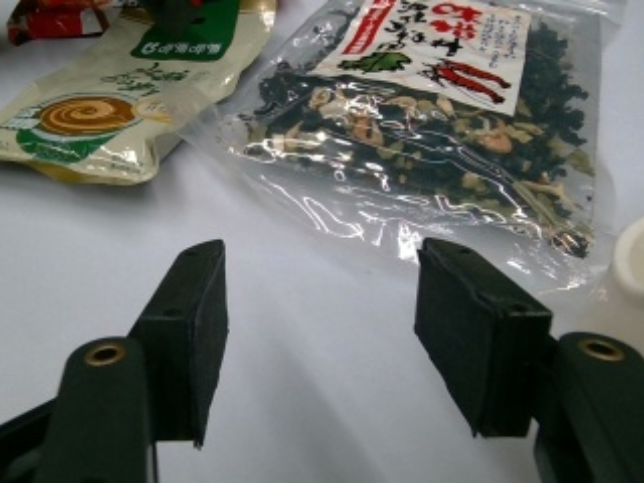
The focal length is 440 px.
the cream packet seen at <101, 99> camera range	9 inches.
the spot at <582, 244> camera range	7 inches.
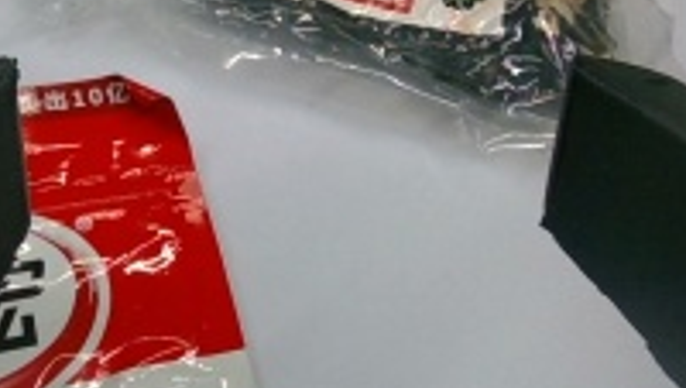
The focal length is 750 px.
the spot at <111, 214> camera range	9 inches.
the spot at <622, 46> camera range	13 inches.
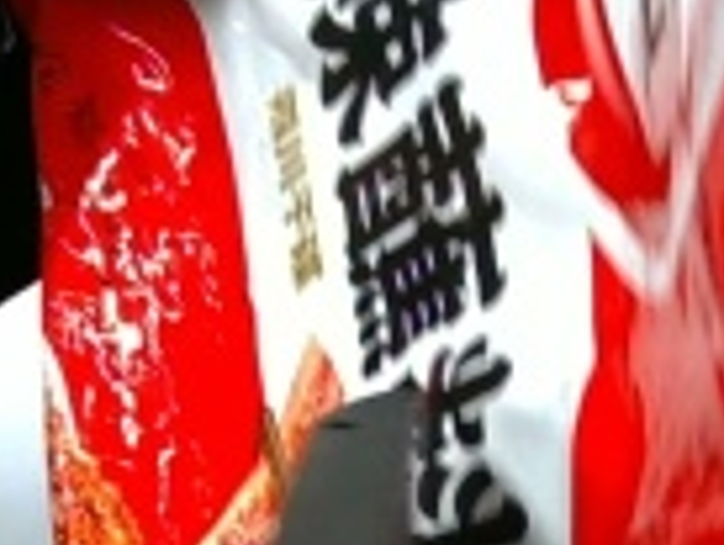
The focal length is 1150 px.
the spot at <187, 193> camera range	6 inches.
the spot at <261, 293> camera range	6 inches.
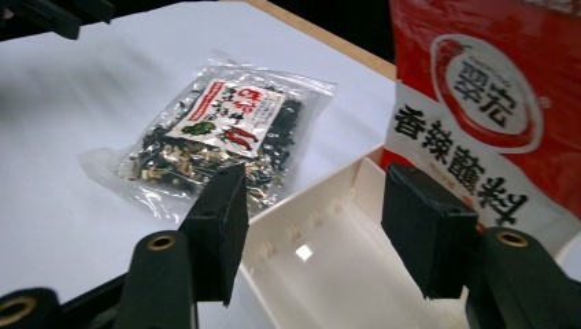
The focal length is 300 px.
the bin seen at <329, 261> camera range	10 inches.
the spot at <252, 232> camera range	9 inches.
